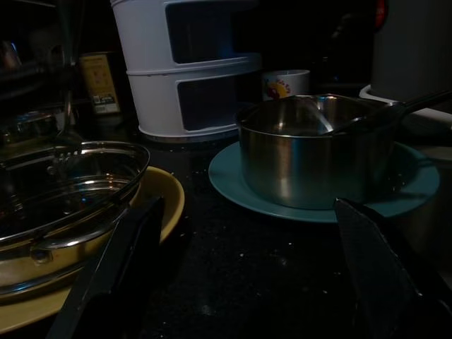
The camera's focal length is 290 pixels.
Looking at the steel bowl located at column 295, row 167, how wide is it?
Options: 12.9 cm | 2.9 cm | 27.1 cm | 6.1 cm
12.9 cm

